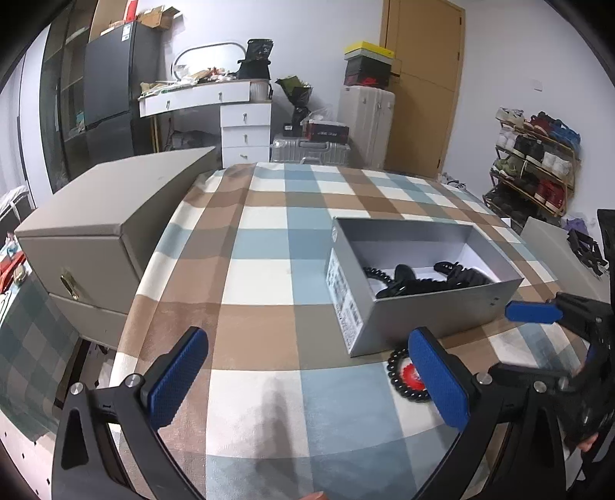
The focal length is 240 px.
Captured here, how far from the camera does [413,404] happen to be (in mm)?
137

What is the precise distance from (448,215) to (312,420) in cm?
43.9

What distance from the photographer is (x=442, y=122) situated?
177.5 cm

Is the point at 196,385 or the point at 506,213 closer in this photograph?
the point at 196,385

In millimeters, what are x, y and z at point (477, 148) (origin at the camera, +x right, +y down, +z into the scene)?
(1530, -1031, 1535)

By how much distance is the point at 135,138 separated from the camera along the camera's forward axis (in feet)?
3.957

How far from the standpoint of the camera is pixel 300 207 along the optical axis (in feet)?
1.157

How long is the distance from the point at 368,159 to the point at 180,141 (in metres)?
1.422

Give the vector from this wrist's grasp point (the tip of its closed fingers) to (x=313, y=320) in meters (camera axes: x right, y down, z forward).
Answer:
(0.004, 0.014, 0.063)

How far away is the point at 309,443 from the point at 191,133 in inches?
80.79

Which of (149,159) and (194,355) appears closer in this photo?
(194,355)

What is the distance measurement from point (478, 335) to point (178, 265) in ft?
1.053

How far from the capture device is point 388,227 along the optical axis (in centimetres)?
21.5

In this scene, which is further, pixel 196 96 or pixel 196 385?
pixel 196 96

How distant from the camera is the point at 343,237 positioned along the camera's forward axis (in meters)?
0.177

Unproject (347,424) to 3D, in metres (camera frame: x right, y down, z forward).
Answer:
(0.026, 0.105, 0.127)

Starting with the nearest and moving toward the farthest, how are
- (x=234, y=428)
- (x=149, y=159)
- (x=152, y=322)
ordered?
1. (x=234, y=428)
2. (x=152, y=322)
3. (x=149, y=159)

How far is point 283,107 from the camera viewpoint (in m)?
1.628

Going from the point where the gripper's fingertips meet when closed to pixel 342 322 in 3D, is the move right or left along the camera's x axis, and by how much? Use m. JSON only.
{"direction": "right", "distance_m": 0.028}

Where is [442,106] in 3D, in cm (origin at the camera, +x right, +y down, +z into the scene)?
(132.2, -152.9, 166.1)

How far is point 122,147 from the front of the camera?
1.190 meters

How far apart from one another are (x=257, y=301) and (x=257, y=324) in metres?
0.025

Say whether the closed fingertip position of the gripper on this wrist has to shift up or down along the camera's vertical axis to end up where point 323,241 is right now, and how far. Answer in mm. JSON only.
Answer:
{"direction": "up", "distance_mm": 60}

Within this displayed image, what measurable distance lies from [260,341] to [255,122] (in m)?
1.554

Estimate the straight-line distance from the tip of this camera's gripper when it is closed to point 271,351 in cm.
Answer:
5.5

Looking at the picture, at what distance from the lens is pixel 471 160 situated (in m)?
1.655

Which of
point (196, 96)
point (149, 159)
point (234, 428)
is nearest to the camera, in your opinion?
point (234, 428)
